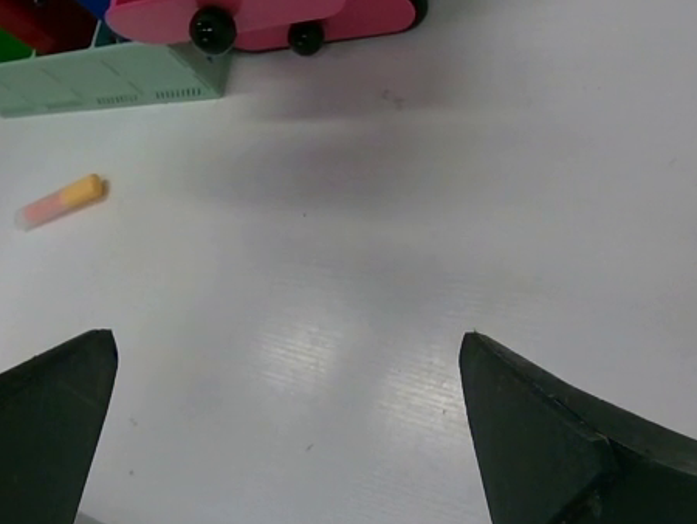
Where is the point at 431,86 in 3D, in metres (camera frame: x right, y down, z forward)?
(0.063, -0.136, 0.477)

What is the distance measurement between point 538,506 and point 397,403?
1.035 feet

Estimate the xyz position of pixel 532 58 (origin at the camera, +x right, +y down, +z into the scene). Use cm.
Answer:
(13.3, -14.8, 45.1)

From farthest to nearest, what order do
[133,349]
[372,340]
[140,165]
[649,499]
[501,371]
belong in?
[140,165] → [133,349] → [372,340] → [501,371] → [649,499]

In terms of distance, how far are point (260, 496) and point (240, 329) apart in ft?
0.415

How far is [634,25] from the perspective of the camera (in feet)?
1.403

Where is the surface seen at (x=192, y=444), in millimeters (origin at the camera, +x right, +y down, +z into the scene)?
(-121, 141, 463)

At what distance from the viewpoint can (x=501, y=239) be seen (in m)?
0.417

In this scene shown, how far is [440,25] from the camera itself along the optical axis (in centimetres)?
49.1

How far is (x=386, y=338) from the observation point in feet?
1.404

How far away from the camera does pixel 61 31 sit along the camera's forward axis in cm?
54.6

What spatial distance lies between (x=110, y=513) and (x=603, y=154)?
0.455 meters

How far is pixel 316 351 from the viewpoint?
44.6 cm

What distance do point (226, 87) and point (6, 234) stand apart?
29.5 cm

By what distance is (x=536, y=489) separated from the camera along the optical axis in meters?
0.101

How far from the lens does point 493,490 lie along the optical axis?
124mm

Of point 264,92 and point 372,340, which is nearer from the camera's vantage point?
point 372,340

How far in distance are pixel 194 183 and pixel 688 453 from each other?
1.667 feet

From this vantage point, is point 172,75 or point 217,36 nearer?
point 217,36

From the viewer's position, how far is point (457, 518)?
0.375 meters

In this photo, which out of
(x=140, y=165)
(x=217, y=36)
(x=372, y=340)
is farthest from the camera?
(x=140, y=165)

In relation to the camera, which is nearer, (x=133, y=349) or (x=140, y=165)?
(x=133, y=349)

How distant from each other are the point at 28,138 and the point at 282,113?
336 millimetres
